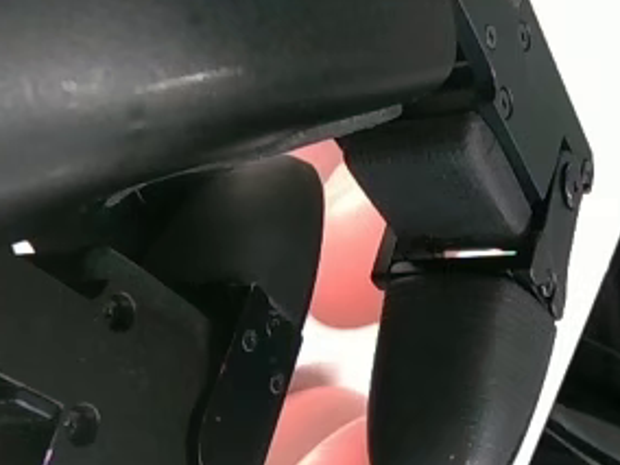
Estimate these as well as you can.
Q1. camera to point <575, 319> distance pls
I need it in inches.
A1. 29.4 in

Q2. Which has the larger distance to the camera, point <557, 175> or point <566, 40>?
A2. point <566, 40>

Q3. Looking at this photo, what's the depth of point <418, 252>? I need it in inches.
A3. 5.4 in

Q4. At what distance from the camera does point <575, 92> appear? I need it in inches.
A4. 21.1 in

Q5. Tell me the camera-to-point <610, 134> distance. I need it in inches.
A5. 23.4 in

